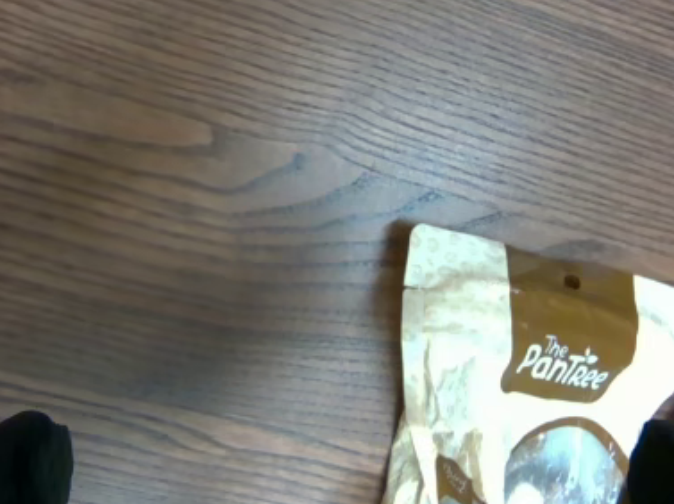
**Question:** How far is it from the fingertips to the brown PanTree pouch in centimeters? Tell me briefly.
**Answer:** 16.4 cm, roughly.

